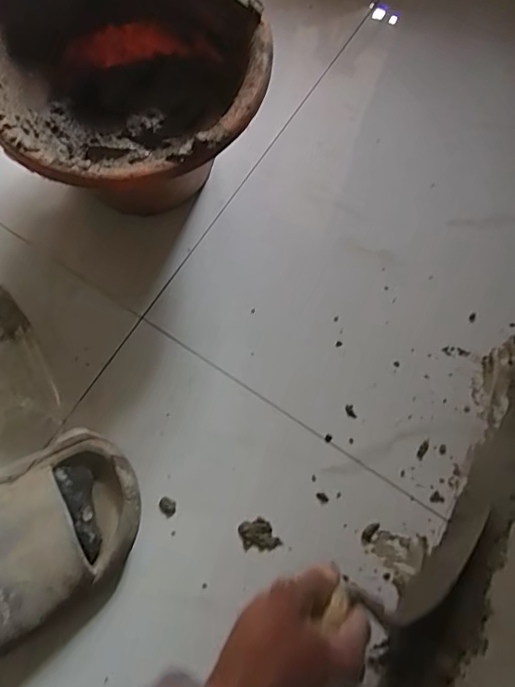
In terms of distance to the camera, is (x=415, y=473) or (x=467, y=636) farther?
(x=415, y=473)

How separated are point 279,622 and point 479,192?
0.492 meters

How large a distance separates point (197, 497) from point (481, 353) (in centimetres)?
32.3

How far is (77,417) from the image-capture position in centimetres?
51.5

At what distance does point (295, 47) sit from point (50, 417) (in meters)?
0.741

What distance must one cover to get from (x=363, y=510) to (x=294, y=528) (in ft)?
0.222

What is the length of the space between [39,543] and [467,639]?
0.335m

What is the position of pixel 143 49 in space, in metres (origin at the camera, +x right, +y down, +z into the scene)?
(-0.122, -0.315, 0.537)

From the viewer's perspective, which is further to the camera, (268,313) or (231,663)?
(268,313)

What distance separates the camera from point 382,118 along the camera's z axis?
0.618 m

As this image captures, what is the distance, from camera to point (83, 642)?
0.475 metres

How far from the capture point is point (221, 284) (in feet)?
1.842

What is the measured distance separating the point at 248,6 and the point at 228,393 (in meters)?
0.362

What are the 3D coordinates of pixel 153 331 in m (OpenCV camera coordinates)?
(-0.108, -0.013, 0.544)

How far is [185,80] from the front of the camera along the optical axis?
1.764 feet

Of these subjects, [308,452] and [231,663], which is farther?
[308,452]

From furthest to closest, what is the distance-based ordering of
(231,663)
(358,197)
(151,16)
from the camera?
1. (358,197)
2. (151,16)
3. (231,663)

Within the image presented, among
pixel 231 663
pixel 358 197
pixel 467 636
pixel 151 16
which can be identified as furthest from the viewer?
pixel 358 197

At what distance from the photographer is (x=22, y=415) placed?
51.4 cm

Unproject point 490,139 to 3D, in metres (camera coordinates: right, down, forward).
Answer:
(0.279, -0.245, 0.630)

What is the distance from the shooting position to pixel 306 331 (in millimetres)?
560

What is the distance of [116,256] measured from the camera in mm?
573

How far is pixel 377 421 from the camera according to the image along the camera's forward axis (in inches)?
21.36
